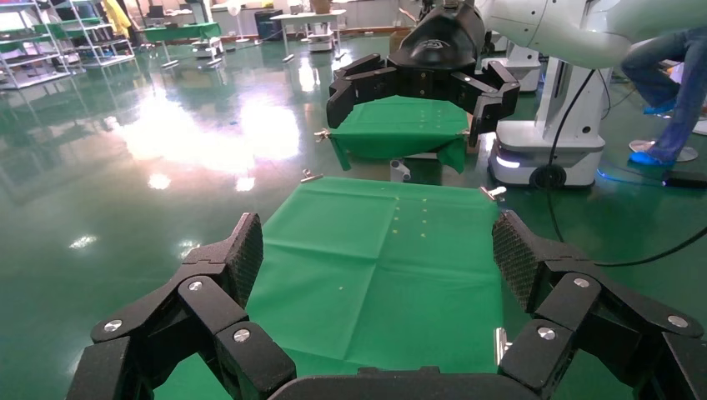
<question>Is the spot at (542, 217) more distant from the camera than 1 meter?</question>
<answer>yes</answer>
